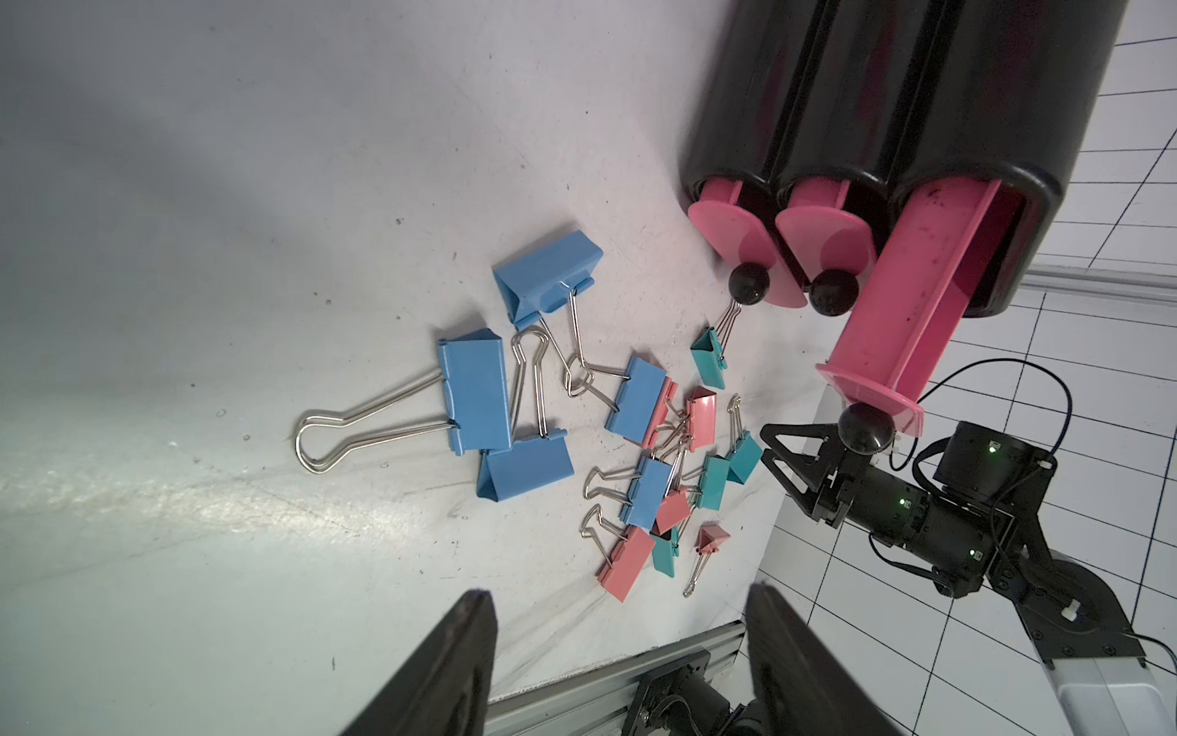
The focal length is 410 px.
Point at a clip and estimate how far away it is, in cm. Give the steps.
Location: (541, 277)
Endpoints: (539, 249), (564, 302)
Size in the image = sqrt((564 - 539)^2 + (302 - 249)^2) = 59 px
Physical size: about 2.7 cm
Depth = focal length * physical size / size in the image = 410 * 2.7 / 59 = 18.8 cm
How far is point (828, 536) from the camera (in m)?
0.75
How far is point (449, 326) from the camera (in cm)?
17.8
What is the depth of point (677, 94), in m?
0.25
